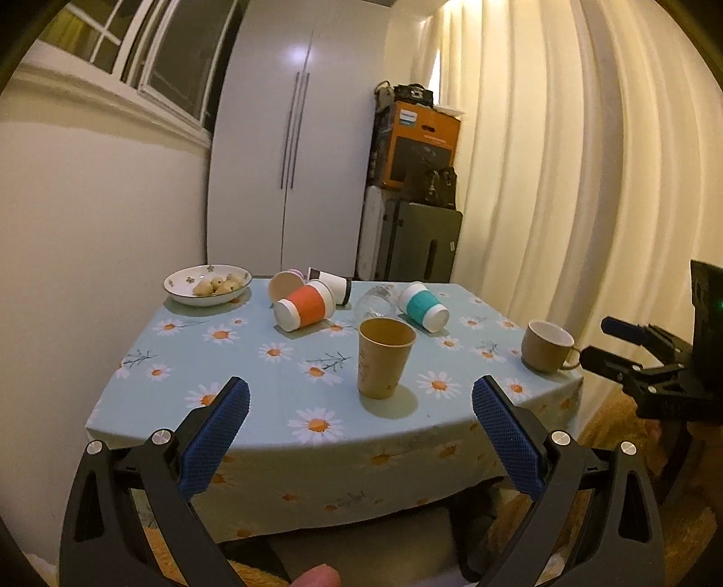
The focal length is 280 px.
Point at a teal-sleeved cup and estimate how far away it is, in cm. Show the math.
Position in the image: (423, 307)
Opposite edges: (403, 290), (444, 327)
Span in the image = sqrt((444 - 403)**2 + (327 - 290)**2) = 55 px
Physical span ~ 11.0 cm
Distance = focal length * physical span / span in the image = 280 * 11.0 / 55 = 56.0 cm
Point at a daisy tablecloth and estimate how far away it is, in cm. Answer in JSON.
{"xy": [253, 361], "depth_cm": 37.3}
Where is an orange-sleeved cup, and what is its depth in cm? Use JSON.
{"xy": [304, 309], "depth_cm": 45.7}
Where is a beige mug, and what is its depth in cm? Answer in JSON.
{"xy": [547, 346], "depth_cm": 40.0}
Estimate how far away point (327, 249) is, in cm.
184.4
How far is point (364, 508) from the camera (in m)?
0.349
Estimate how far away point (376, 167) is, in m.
1.625
